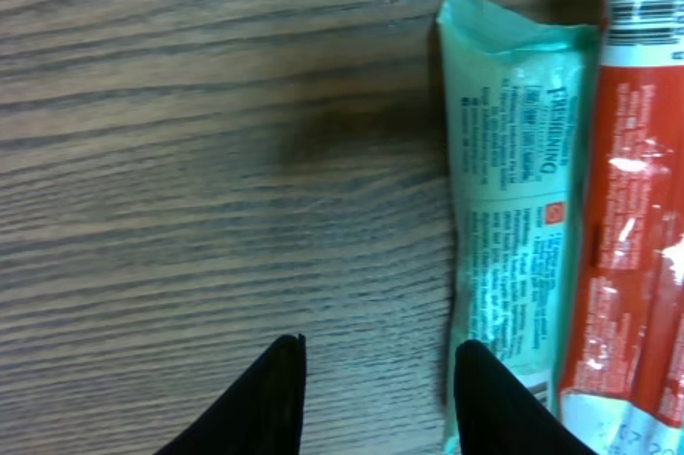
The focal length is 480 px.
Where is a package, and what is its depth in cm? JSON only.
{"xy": [517, 62], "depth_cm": 10.0}
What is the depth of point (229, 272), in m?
0.14
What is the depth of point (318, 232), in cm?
13.6
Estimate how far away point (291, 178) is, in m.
0.13
